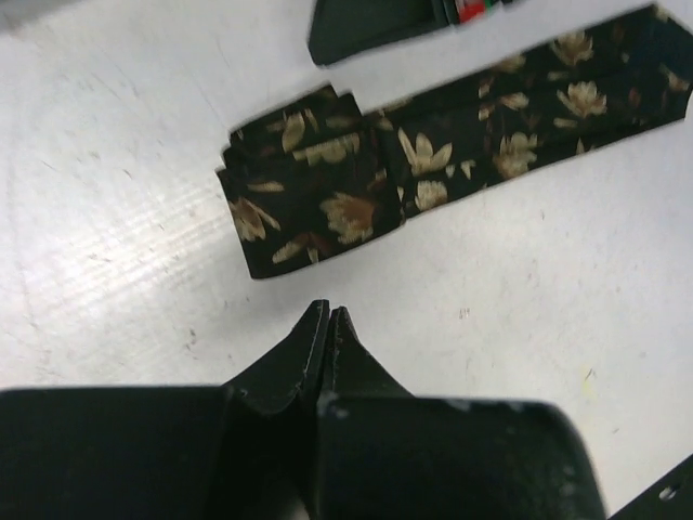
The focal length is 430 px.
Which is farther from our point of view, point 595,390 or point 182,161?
point 595,390

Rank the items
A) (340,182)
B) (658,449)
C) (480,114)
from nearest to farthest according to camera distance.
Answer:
(340,182) < (480,114) < (658,449)

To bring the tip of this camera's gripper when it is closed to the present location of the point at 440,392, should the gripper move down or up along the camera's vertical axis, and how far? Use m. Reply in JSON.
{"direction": "down", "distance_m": 0.063}

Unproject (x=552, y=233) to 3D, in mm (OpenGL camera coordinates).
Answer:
(136, 20, -275)

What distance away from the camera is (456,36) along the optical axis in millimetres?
251

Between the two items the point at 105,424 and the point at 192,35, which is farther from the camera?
the point at 192,35

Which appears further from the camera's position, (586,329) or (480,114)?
(586,329)

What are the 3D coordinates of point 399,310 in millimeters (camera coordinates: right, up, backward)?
(33, -27, -255)

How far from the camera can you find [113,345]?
22.0 centimetres

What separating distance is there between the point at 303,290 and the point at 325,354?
14.6 centimetres

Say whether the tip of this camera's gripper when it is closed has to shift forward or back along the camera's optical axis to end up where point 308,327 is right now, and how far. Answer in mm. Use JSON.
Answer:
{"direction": "back", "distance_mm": 33}

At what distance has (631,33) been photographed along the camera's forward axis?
10.76 inches

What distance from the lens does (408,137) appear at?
238 mm

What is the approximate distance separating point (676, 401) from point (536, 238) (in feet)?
0.57

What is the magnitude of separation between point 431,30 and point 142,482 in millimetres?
152

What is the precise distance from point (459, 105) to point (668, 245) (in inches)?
7.40

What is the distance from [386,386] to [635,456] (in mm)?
328

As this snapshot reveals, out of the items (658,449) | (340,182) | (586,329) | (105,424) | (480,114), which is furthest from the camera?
(658,449)

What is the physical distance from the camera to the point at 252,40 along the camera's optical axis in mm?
225

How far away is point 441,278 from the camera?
10.23 inches

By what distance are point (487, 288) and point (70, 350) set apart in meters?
0.24

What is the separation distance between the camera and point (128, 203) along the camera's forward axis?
21.7cm

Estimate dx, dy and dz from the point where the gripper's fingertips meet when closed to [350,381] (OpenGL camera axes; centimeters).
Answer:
(0.6, -0.5, 6.9)

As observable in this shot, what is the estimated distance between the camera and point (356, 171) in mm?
199

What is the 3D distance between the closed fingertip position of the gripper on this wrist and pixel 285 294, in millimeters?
94

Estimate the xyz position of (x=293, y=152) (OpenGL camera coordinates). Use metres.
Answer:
(-0.022, 0.050, -0.191)

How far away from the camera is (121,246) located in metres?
0.22
